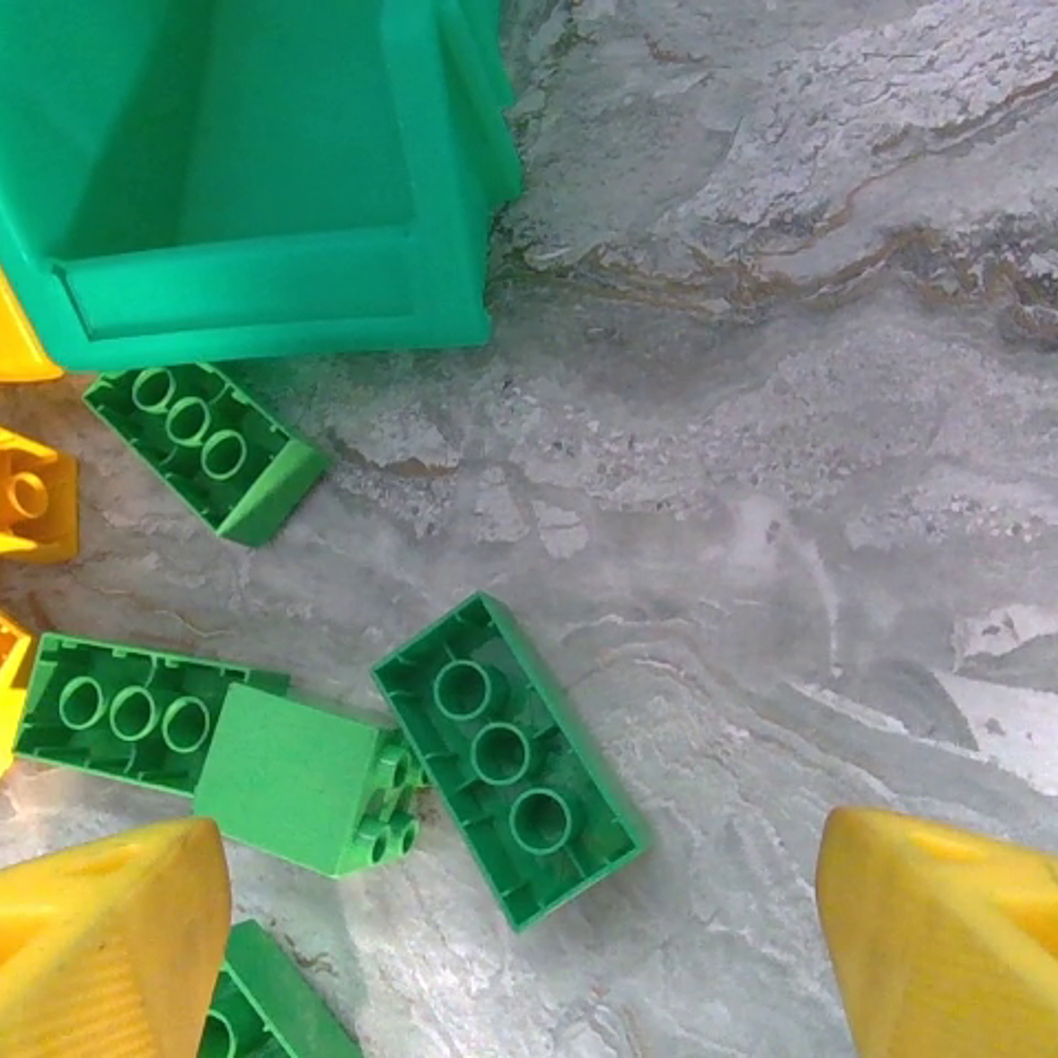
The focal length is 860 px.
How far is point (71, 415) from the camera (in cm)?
26.5
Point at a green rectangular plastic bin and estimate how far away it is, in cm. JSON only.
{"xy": [206, 181], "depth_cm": 26.6}
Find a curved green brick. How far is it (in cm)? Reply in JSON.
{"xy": [543, 814], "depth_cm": 18.5}
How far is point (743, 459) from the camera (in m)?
0.20
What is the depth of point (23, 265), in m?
0.21
